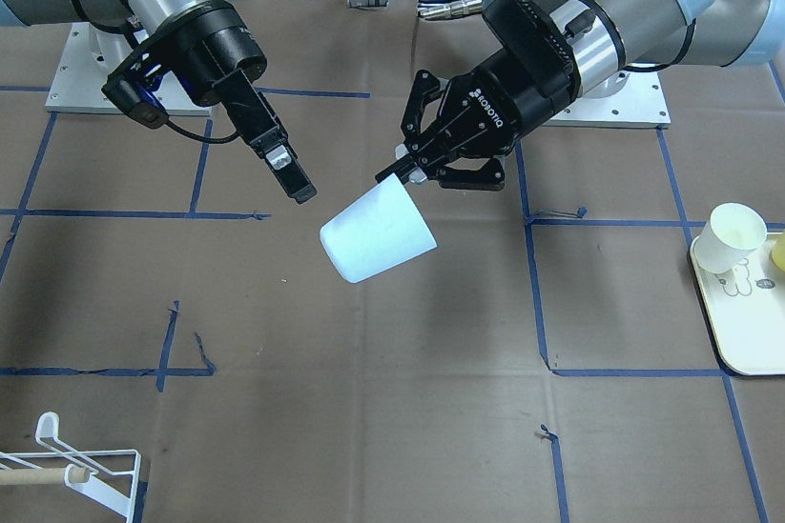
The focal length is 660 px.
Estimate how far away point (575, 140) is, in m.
1.073
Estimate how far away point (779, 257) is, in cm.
94.9
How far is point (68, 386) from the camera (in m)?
0.827
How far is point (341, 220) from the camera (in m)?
0.571
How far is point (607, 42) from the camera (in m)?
0.553
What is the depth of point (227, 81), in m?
0.520
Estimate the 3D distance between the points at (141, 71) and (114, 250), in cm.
42.6
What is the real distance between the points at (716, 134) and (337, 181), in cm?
62.3
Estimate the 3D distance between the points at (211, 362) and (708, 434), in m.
0.633
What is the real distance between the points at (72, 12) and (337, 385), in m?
0.500
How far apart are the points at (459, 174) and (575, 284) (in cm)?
41.7
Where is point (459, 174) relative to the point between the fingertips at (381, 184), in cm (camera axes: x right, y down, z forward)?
6.9, -0.6, -2.0
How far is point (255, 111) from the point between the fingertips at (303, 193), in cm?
9.9
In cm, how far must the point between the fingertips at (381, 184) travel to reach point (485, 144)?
9.9
